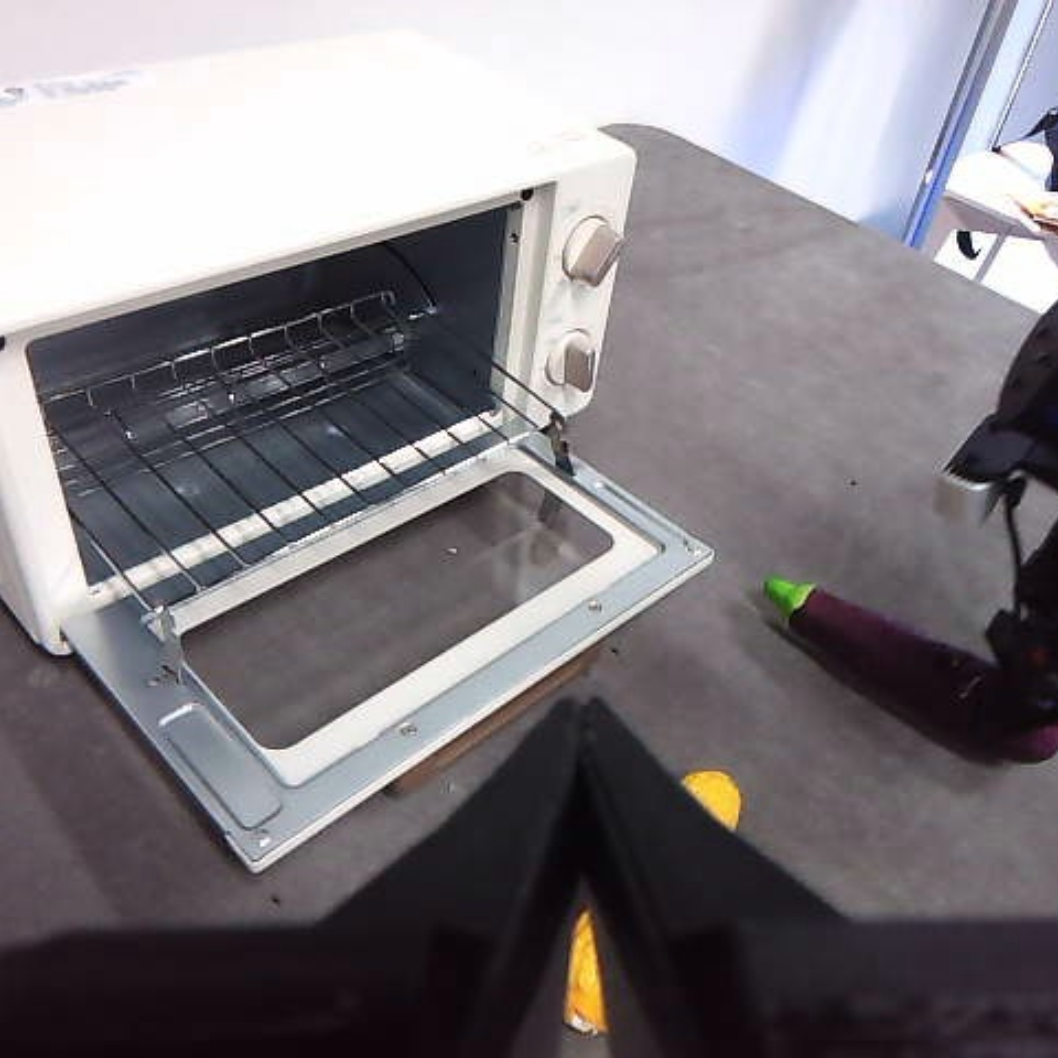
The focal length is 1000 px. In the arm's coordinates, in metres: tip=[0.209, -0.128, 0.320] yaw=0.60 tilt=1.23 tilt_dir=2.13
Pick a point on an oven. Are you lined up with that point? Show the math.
Oven: at (190, 179)
Going straight down, the gripper lands: below the image
Offset right in the image ≈ -0.167 m
Offset up in the image ≈ 0.375 m
Image right, in the arm's axes = (cos(yaw), sin(yaw)) = (cos(0.60), sin(0.60)) = (0.825, 0.565)
Image up, in the arm's axes = (-sin(yaw), cos(yaw)) = (-0.565, 0.825)
Move = offset right × image right + offset up × image up = -0.167 × (0.825, 0.565) + 0.375 × (-0.565, 0.825) = (-0.350, 0.215) m
Target = tip + move = (0.209, -0.128) + (-0.350, 0.215) = (-0.141, 0.087) m
Distance to move = √((-0.350)² + 0.215²) = 0.411 m
Lined up (within 0.02 m)? 0.411 ≥ 0.02, so no
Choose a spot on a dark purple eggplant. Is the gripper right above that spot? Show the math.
Dark purple eggplant: at (893, 649)
Going straight down, the gripper lands: below the image
Offset right in the image ≈ 0.199 m
Offset up in the image ≈ 0.295 m
Image right, in the arm's axes = (cos(yaw), sin(yaw)) = (cos(0.60), sin(0.60)) = (0.825, 0.565)
Image up, in the arm's axes = (-sin(yaw), cos(yaw)) = (-0.565, 0.825)
Move = offset right × image right + offset up × image up = 0.199 × (0.825, 0.565) + 0.295 × (-0.565, 0.825) = (-0.002, 0.356) m
Target = tip + move = (0.209, -0.128) + (-0.002, 0.356) = (0.207, 0.228) m
Distance to move = √((-0.002)² + 0.356²) = 0.356 m
Lined up (within 0.02 m)? 0.356 ≥ 0.02, so no
